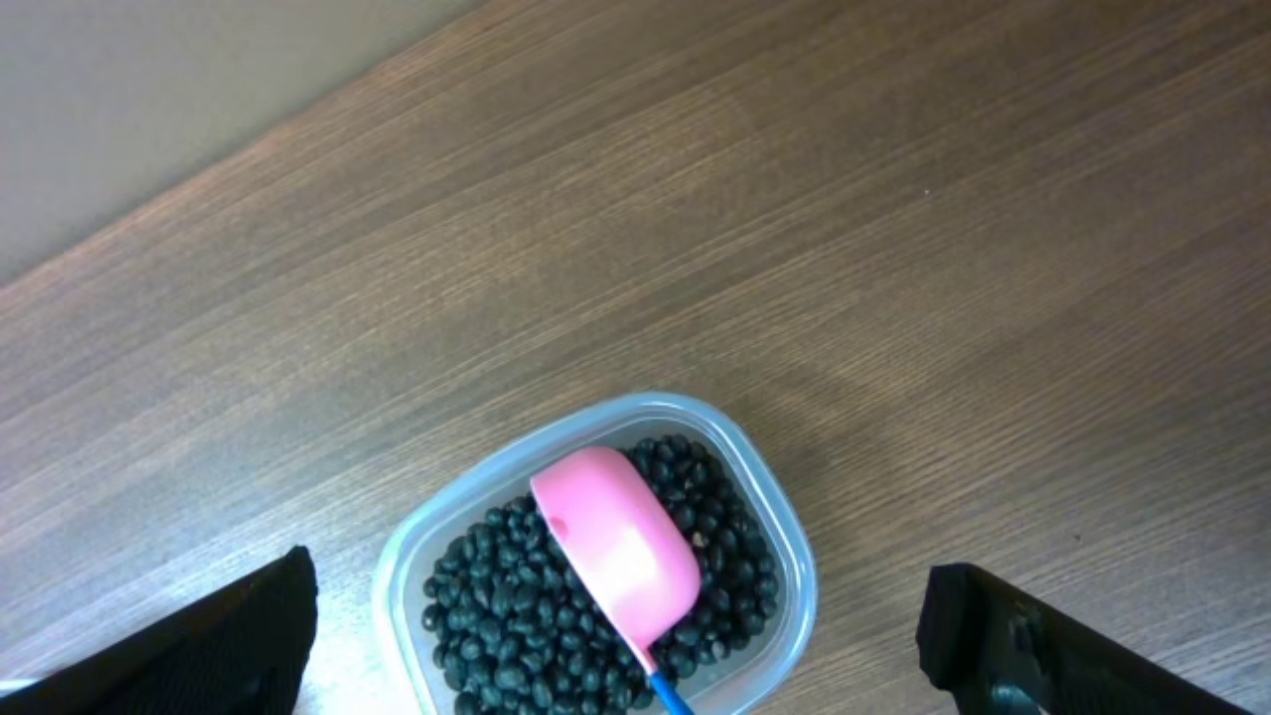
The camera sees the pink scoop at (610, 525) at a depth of 21.4 cm.
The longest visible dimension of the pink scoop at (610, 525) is 7.0 cm.
